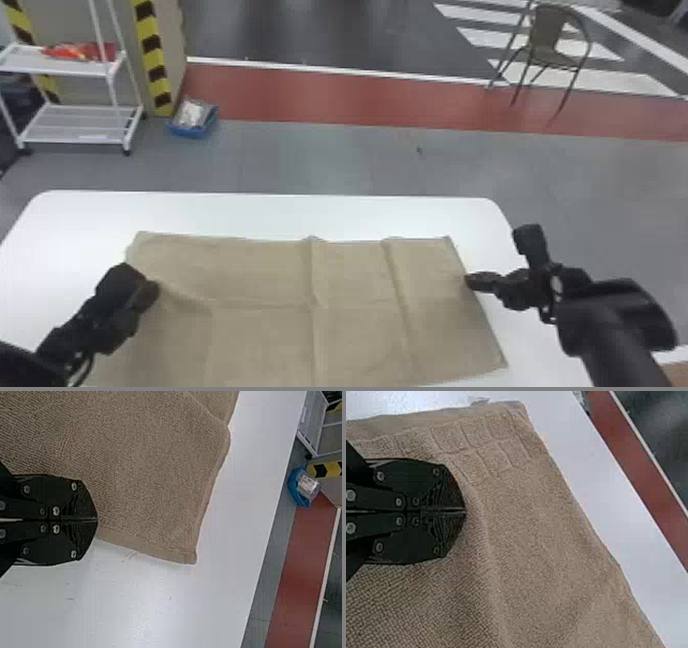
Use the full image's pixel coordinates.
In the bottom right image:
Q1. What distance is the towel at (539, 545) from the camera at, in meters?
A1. about 0.246 m

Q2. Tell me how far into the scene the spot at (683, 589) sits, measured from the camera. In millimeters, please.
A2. about 384 mm

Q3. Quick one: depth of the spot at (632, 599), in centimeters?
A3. about 30.2 cm

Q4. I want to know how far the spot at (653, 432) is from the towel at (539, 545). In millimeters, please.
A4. about 3270 mm

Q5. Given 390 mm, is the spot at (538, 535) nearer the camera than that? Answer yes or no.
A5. yes

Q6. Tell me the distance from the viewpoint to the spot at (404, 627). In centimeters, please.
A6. about 17.0 cm

